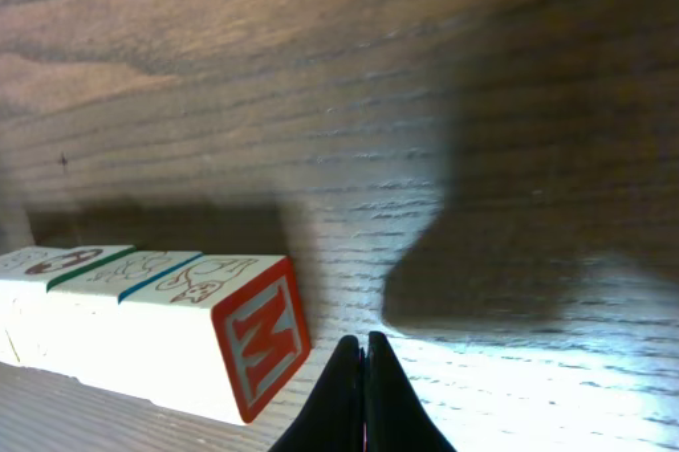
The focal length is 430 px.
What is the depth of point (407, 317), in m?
0.10
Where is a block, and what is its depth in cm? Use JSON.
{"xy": [214, 318], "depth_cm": 8.8}
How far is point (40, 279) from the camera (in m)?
0.12
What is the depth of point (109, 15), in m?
0.11
